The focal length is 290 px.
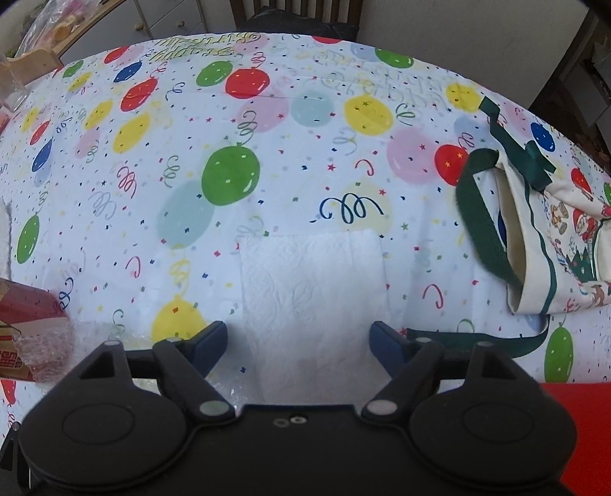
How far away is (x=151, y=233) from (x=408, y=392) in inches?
6.99

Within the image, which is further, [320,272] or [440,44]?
[440,44]

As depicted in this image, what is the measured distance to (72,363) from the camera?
5.79 inches

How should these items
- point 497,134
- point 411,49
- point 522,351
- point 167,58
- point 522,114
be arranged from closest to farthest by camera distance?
1. point 522,351
2. point 497,134
3. point 522,114
4. point 167,58
5. point 411,49

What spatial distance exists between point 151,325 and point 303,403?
0.337 ft

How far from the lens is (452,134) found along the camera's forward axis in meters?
0.193

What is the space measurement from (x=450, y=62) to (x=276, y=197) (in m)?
0.953

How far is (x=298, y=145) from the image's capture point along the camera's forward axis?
19.0 centimetres

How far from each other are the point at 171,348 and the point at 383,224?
0.138 m

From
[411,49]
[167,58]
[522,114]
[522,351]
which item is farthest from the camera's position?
[411,49]

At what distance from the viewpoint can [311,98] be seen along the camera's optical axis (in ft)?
0.671

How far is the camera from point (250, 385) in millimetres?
145

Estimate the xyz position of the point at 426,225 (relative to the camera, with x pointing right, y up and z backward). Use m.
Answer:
(0.082, 0.023, -0.170)

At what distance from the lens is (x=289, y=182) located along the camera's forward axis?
0.596 ft

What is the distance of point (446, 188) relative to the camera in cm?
17.8

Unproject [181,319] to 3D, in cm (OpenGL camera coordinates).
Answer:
(-7.1, -3.5, -15.8)

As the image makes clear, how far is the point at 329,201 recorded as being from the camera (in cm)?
17.7

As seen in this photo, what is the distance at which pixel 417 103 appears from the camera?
203mm

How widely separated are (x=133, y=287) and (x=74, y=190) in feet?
0.413

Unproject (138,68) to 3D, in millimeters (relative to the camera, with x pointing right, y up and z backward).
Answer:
(-192, 227, -238)

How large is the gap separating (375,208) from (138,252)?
6.30 inches

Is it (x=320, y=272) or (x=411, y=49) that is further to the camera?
(x=411, y=49)

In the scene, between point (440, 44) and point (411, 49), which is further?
point (411, 49)
